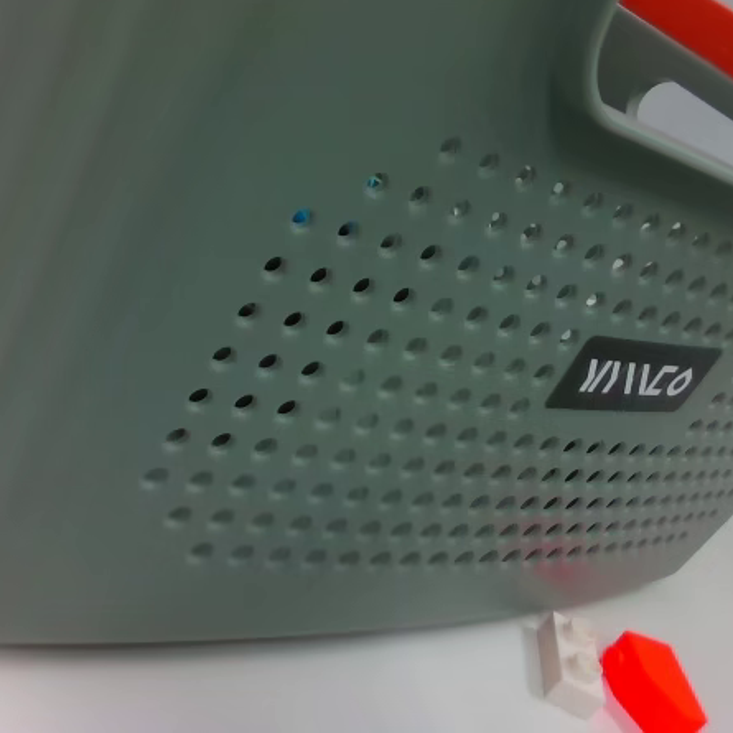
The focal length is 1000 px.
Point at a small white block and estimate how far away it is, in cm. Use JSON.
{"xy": [565, 664], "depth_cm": 30.7}
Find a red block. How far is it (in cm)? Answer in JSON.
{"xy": [653, 689], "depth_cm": 31.5}
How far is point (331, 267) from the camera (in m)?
0.179
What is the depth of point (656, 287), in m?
0.228
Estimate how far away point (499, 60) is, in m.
0.165
